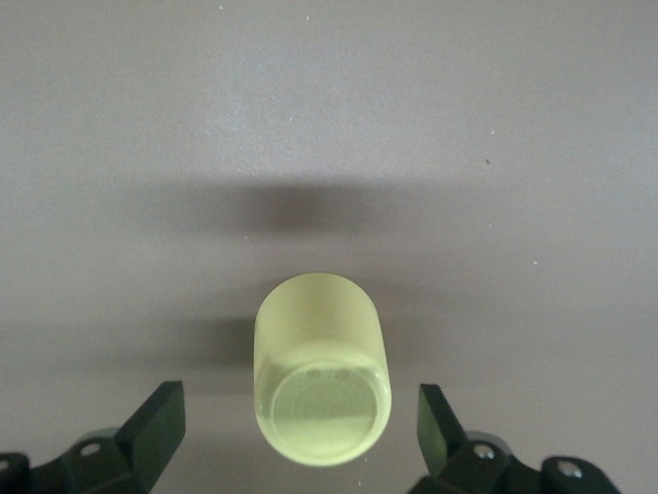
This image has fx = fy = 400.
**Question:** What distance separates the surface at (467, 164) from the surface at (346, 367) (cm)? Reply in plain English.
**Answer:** Best guess: 14.2 centimetres.

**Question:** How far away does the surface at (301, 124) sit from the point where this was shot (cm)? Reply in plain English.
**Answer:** Maybe 22.1 centimetres.

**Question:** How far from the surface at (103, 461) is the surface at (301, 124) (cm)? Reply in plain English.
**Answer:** About 17.8 centimetres, straight-line.

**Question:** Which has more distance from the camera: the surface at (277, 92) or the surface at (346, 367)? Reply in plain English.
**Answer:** I'd go with the surface at (277, 92).

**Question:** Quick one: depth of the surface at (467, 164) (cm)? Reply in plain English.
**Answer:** The surface at (467, 164) sits about 23.1 centimetres away.

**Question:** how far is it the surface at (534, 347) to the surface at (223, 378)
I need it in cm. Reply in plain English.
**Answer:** Roughly 19.7 centimetres in a straight line.

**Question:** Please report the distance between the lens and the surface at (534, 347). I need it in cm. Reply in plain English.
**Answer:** Around 25.3 centimetres.

